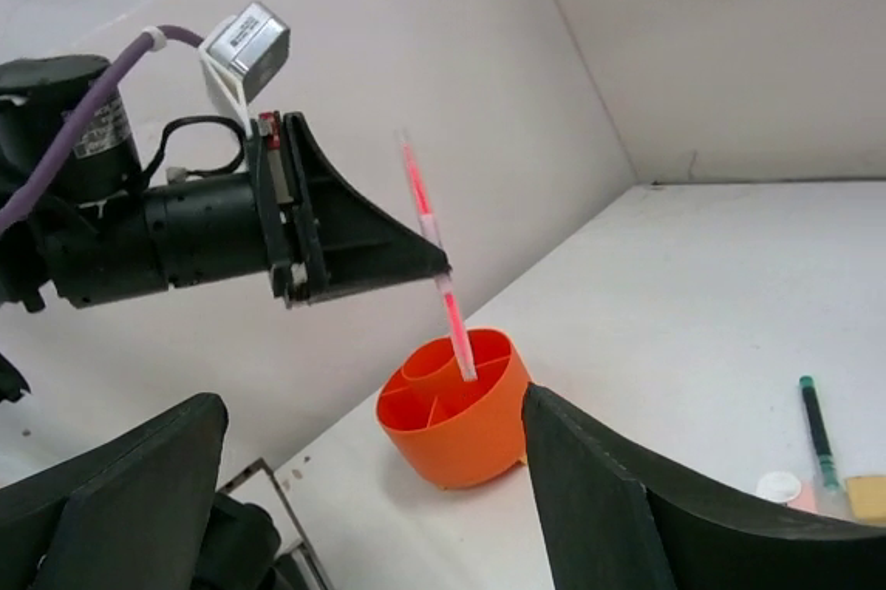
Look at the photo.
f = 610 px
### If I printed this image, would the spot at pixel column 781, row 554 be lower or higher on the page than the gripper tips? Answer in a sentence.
The spot at pixel column 781, row 554 is lower in the image.

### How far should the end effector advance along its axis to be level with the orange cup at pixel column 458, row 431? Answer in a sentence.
In the pointing direction, the distance still to close between the jaws and the orange cup at pixel column 458, row 431 is 18.3 cm.

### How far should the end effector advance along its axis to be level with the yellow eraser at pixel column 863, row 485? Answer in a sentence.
In the pointing direction, the distance still to close between the jaws and the yellow eraser at pixel column 863, row 485 is 8.1 cm.

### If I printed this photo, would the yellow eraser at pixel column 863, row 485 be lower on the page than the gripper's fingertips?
Yes.

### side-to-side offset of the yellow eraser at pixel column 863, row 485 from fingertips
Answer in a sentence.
The lateral offset of the yellow eraser at pixel column 863, row 485 from the gripper fingertips is 29.8 cm to the right.

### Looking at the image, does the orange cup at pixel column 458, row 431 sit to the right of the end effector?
Yes.

